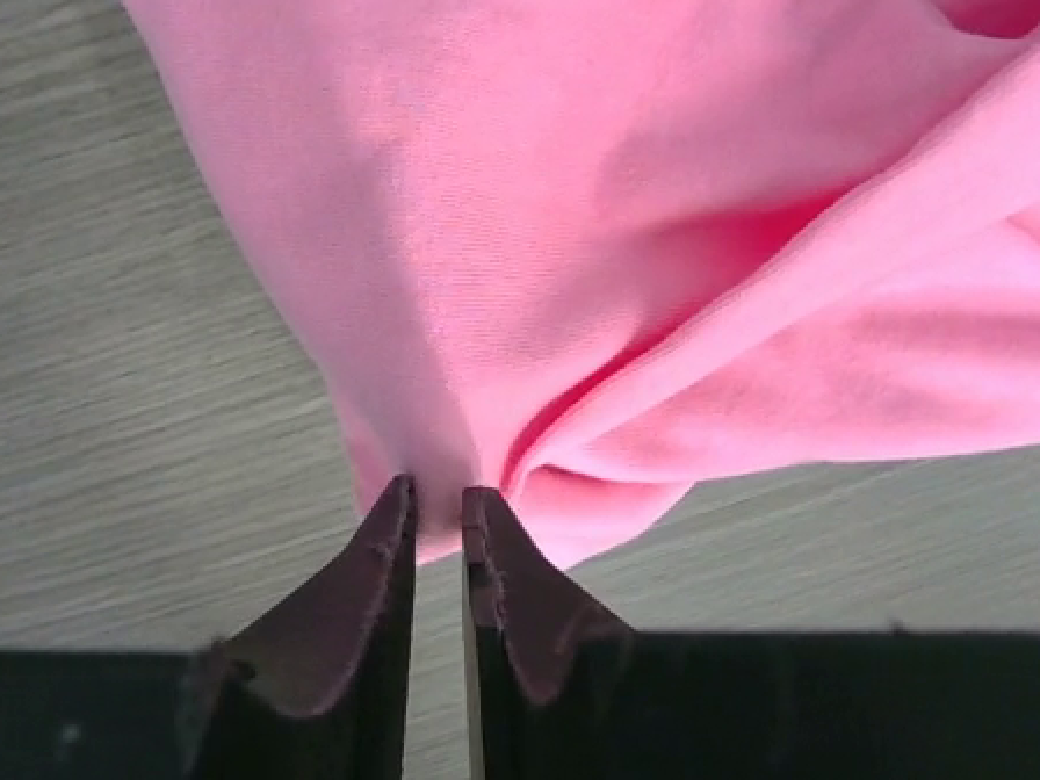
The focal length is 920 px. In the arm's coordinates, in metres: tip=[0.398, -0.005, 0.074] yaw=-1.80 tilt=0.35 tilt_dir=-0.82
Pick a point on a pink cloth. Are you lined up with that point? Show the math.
Pink cloth: at (660, 159)
Going straight down, the gripper lands at: (427, 443)
Gap right in the image ~ 0.046 m
Gap up in the image ~ 0.042 m
Image right, in the arm's axes = (cos(yaw), sin(yaw)) = (cos(-1.80), sin(-1.80)) = (-0.227, -0.974)
Image up, in the arm's axes = (-sin(yaw), cos(yaw)) = (0.974, -0.227)
Move = gap right * image right + gap up * image up = 0.046 * (-0.227, -0.974) + 0.042 * (0.974, -0.227) = (0.030, -0.054) m
New position = tip + move = (0.398, -0.005) + (0.030, -0.054) = (0.428, -0.059) m
Distance to move = sqrt(0.030**2 + (-0.054)**2) = 0.062 m
Lined up (within 0.02 m)? 0.062 >= 0.02, so no
